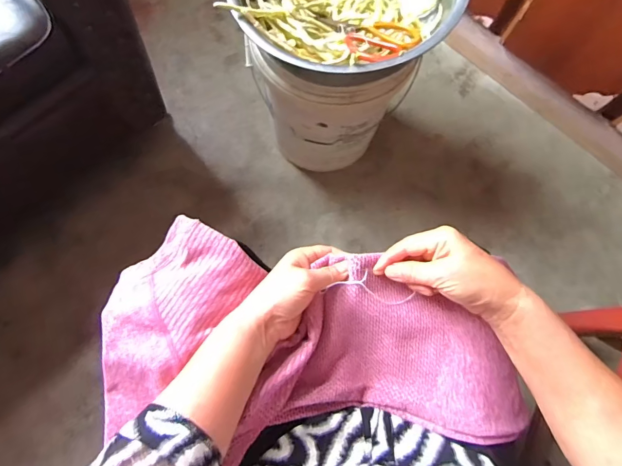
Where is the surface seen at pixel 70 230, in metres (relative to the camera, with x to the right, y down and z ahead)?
(-0.556, -0.006, 0.871)

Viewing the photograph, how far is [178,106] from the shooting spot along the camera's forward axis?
3.035 feet

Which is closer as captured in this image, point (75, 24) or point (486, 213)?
point (75, 24)

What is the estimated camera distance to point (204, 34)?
40.06 inches

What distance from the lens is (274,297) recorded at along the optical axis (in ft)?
1.236

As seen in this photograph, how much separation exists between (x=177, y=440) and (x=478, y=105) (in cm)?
98.2

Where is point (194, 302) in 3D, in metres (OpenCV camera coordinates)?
(-0.117, 0.069, 0.385)

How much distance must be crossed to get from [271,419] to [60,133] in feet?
2.464

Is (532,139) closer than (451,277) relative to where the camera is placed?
No

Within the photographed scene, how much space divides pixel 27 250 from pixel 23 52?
20.01 inches

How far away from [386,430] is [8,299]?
2.662ft

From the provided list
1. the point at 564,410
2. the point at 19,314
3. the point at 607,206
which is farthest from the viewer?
the point at 607,206

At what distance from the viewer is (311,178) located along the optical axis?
89.9 cm

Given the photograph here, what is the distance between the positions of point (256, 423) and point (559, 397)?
0.911 feet

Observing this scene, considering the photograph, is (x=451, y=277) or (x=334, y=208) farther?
(x=334, y=208)

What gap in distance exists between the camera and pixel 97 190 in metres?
0.881

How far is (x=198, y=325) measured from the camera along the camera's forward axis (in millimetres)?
384

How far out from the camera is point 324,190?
0.899m

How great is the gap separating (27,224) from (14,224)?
0.075 ft

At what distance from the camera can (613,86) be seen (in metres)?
0.792

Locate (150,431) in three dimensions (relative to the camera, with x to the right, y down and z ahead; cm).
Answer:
(-13.5, 16.5, 32.5)

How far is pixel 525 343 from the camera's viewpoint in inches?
14.11

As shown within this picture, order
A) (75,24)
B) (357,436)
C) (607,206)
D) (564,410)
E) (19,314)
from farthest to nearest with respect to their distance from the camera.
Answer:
(607,206) > (19,314) > (75,24) > (357,436) > (564,410)
